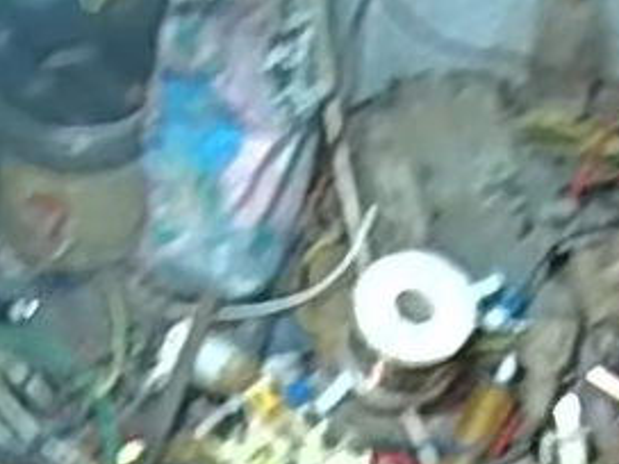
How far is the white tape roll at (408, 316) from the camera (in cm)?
65.4
